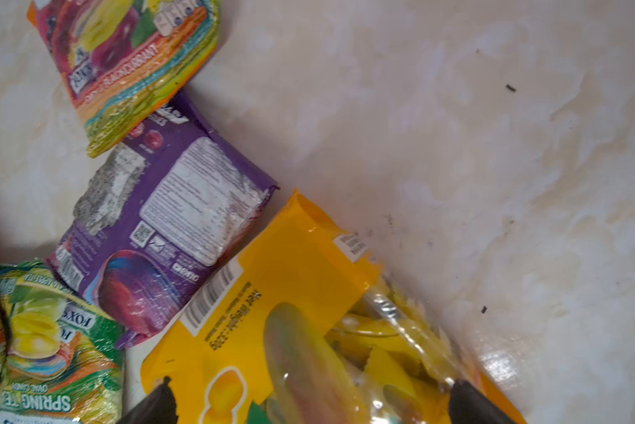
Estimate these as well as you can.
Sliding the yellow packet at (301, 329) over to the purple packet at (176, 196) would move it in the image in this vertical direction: up.
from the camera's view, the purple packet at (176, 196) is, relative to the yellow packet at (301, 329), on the left.
